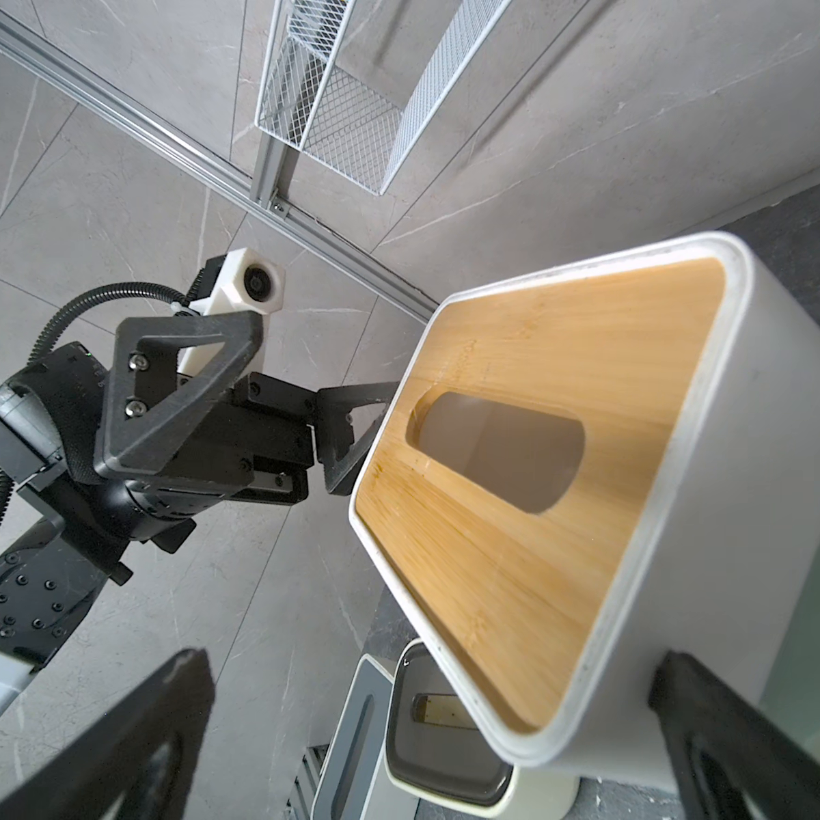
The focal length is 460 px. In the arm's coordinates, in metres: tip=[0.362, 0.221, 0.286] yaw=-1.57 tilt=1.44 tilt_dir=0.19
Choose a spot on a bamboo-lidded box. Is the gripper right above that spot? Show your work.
Bamboo-lidded box: pixel (594, 497)
Spot straight below the gripper: (514, 698)
Gap right in the image ~ 0.034 m
Gap up in the image ~ 0.031 m
Image right, in the arm's axes = (cos(yaw), sin(yaw)) = (cos(-1.57), sin(-1.57)) = (0.001, -1.000)
Image up, in the arm's axes = (-sin(yaw), cos(yaw)) = (1.000, 0.001)
Move = gap right * image right + gap up * image up = 0.034 * (0.001, -1.000) + 0.031 * (1.000, 0.001) = (0.031, -0.034) m
Target = tip + move = (0.362, 0.221) + (0.031, -0.034) = (0.393, 0.187) m
Distance to move = sqrt(0.031**2 + (-0.034)**2) = 0.046 m
Lined up (within 0.02 m)? 0.046 >= 0.02, so no
